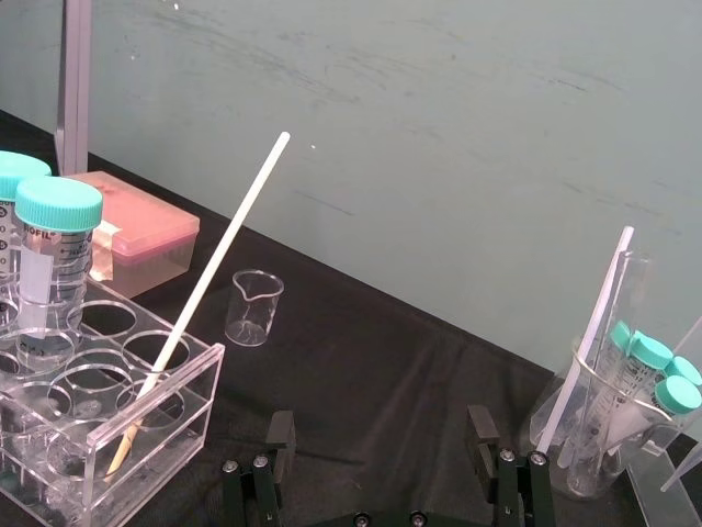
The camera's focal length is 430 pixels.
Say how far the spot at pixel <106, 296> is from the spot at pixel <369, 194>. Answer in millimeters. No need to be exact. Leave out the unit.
559
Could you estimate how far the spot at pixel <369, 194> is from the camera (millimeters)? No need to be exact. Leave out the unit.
751
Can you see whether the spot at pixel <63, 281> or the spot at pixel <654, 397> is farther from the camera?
spot at pixel <654, 397>
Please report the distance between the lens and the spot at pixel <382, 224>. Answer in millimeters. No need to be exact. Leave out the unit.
761
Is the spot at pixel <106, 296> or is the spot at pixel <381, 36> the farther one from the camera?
spot at pixel <381, 36>
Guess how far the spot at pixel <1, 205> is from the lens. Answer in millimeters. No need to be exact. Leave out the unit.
202
